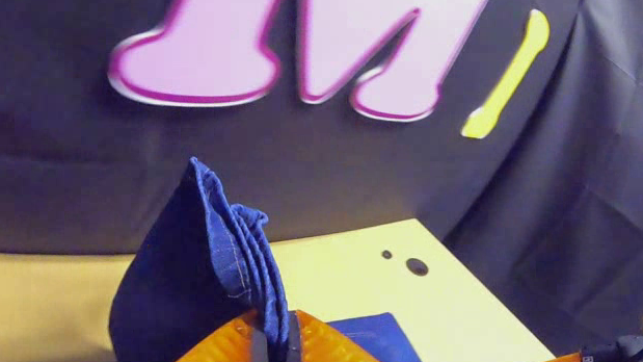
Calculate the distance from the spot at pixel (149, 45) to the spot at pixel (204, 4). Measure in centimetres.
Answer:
My estimate is 5 cm.
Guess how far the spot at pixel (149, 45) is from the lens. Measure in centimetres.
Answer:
Somewhere near 19 cm.
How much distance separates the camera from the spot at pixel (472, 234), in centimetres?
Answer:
Its depth is about 96 cm.
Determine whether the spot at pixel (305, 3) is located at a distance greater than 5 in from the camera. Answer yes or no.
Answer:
Yes.
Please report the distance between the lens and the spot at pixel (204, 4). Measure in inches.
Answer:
About 7 in.
